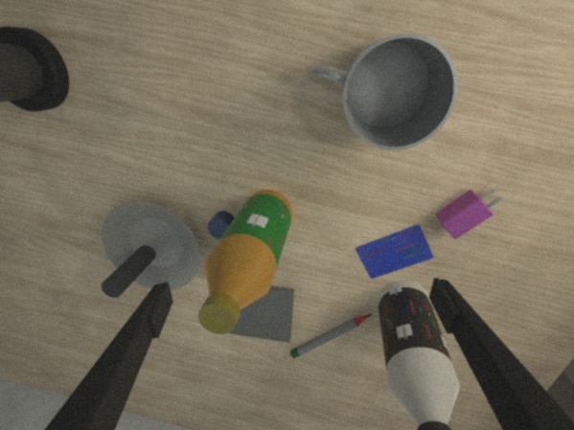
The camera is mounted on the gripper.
[INFO] the mug located at (396,90)/the card located at (395,252) closer to camera: The mug
[INFO] further back: the bottle located at (245,260) or the charger located at (466,213): The charger
[INFO] camera proximity the spot at pixel (170,320) vs the cylinder located at (219,224): The cylinder located at (219,224)
[INFO] distance between the card located at (395,252) and the bottle located at (245,260): 9 inches
[INFO] depth to the tile located at (267,316): 20 inches
[INFO] depth of the spot at pixel (229,292): 11 inches
[INFO] the spot at pixel (304,185) camera range: 16 inches
[INFO] the spot at pixel (151,147) depth: 17 inches
